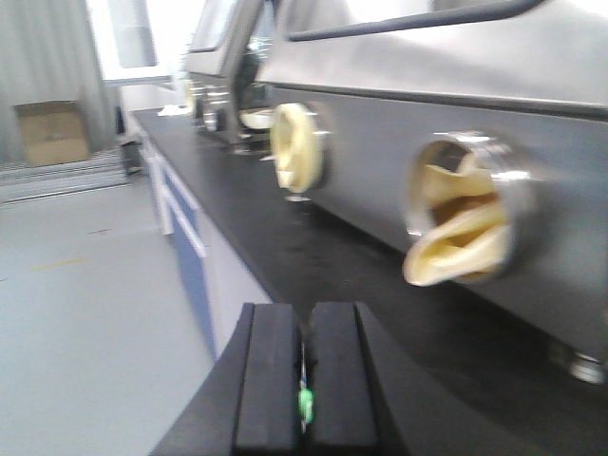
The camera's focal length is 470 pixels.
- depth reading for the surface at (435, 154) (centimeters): 45.0
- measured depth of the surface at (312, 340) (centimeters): 10.4
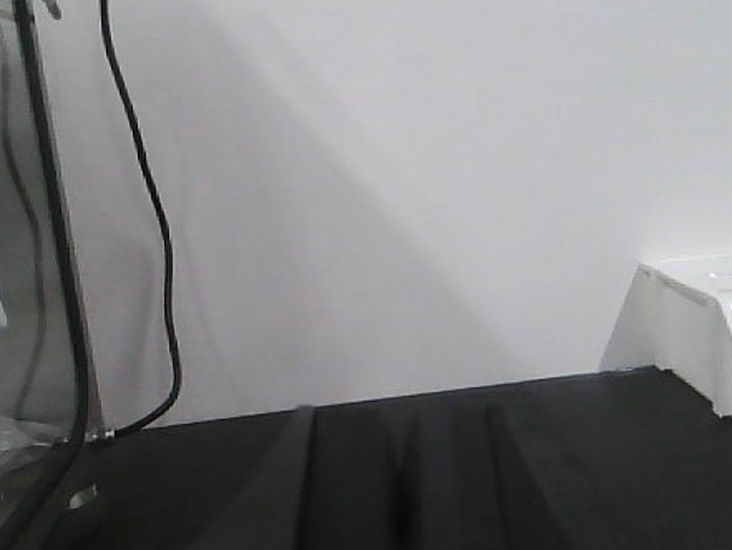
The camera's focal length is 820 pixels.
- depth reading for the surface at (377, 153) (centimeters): 81.9
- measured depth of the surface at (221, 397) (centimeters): 85.1
